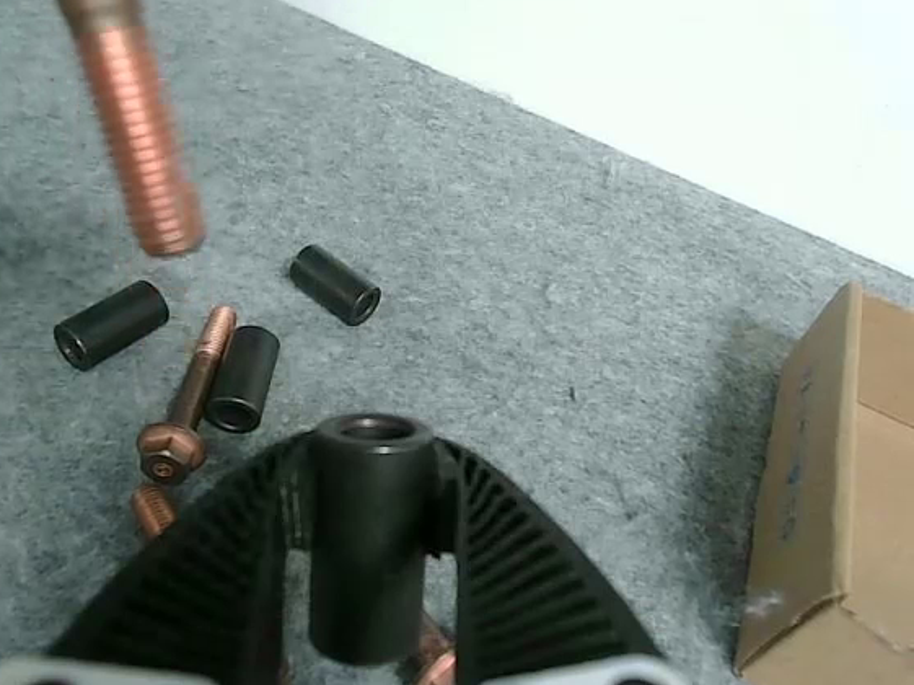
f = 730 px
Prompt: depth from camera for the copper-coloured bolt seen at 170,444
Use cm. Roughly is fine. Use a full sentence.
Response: Relative to the camera, the copper-coloured bolt seen at 170,444 sits at a depth of 21 cm.

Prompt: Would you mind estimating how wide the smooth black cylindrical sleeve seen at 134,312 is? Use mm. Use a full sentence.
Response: Edge to edge, the smooth black cylindrical sleeve seen at 134,312 spans 17 mm.

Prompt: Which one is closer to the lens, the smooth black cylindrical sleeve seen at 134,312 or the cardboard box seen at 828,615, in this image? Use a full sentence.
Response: Of the smooth black cylindrical sleeve seen at 134,312 and the cardboard box seen at 828,615, the camera is closer to the cardboard box.

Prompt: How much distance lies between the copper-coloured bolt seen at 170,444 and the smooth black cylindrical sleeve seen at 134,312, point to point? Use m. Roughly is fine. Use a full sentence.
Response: The real-world distance between the copper-coloured bolt seen at 170,444 and the smooth black cylindrical sleeve seen at 134,312 is approximately 0.06 m.

